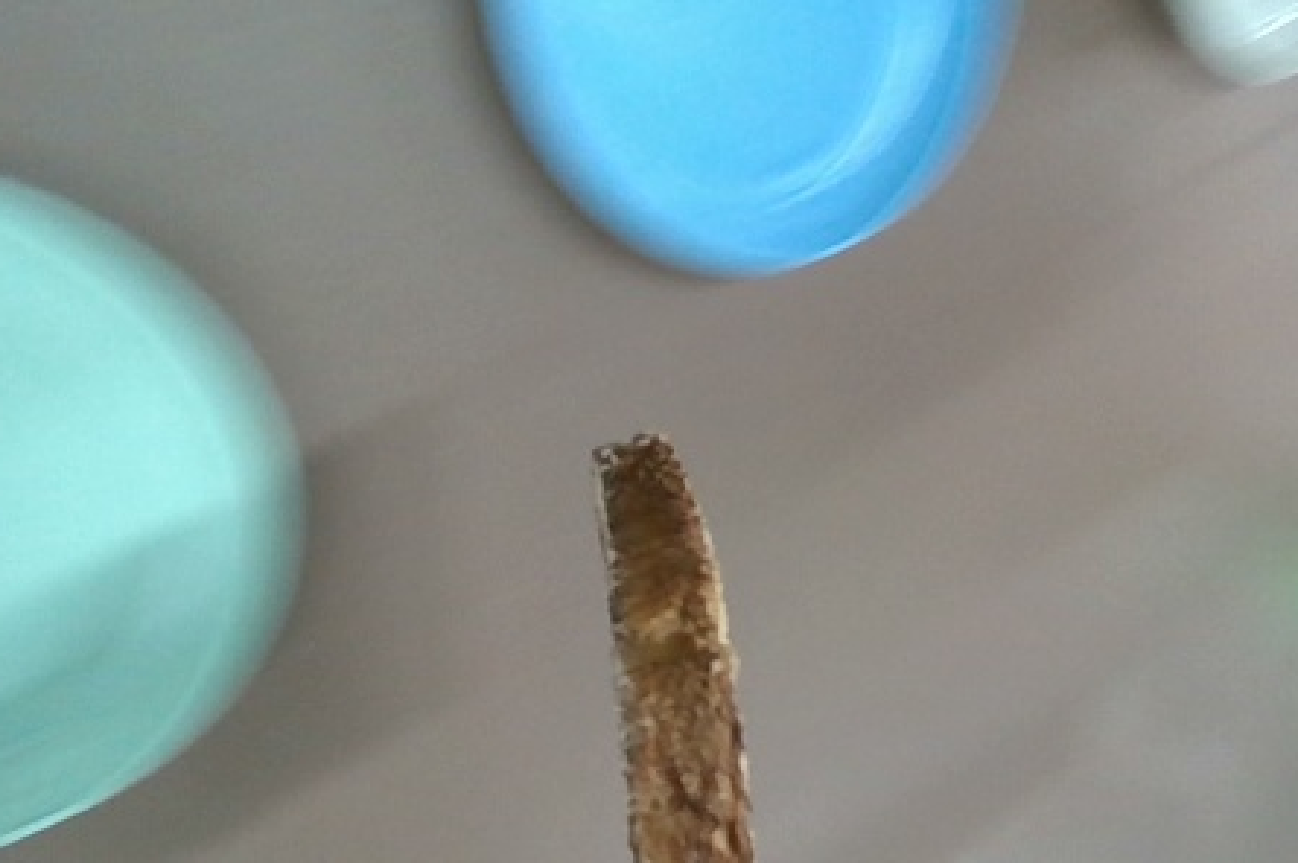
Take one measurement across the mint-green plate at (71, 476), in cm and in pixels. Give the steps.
Actual span: about 18.5 cm
Edges: (67, 205), (67, 814)
Span in pixels = 814 - 205 = 609 px
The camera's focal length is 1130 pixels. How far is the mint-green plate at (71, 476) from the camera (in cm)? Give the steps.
Depth = focal length * actual span / span in pixels = 1130 * 18.5 / 609 = 34.3 cm
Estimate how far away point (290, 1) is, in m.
0.330
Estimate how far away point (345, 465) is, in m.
0.385
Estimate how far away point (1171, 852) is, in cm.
81.1
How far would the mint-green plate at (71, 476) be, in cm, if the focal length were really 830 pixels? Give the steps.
Depth = focal length * actual span / span in pixels = 830 * 18.5 / 609 = 25.2 cm
